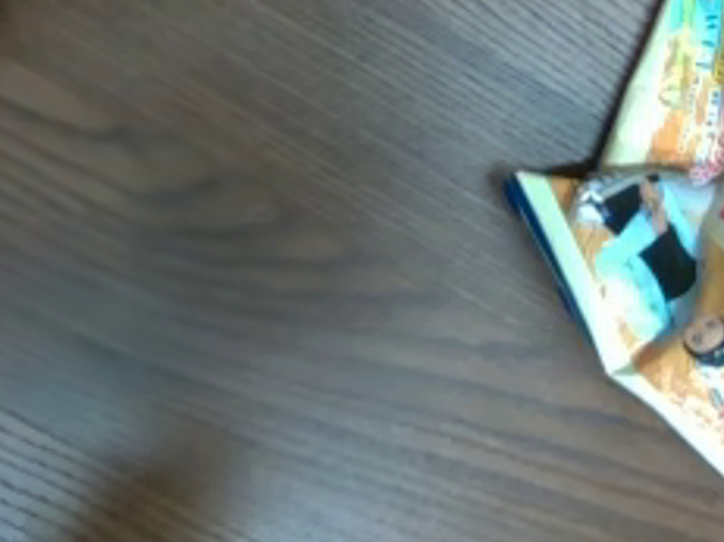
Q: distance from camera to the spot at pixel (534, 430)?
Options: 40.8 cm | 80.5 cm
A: 40.8 cm
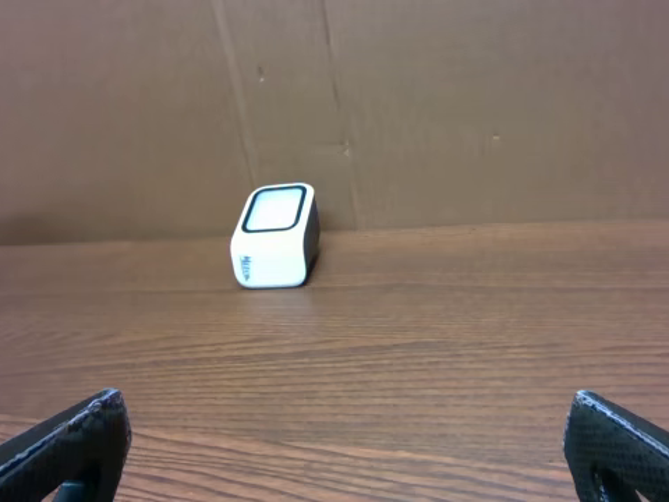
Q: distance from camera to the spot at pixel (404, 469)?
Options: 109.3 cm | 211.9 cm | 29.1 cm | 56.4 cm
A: 29.1 cm
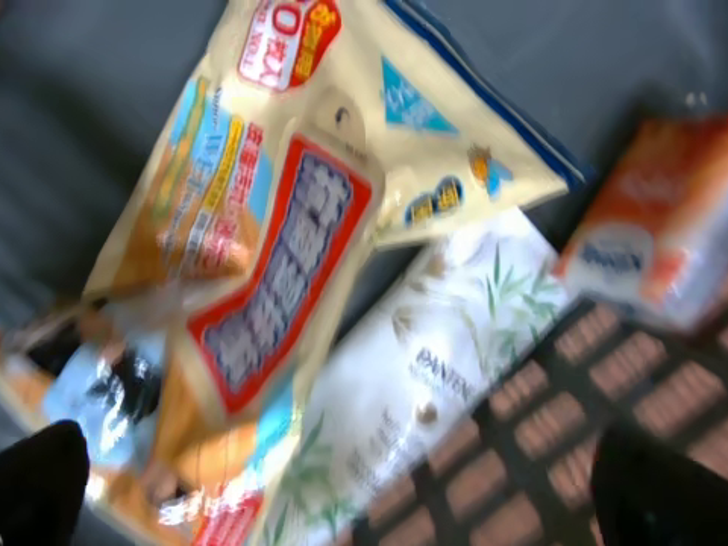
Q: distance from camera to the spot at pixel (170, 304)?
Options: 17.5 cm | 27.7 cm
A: 17.5 cm
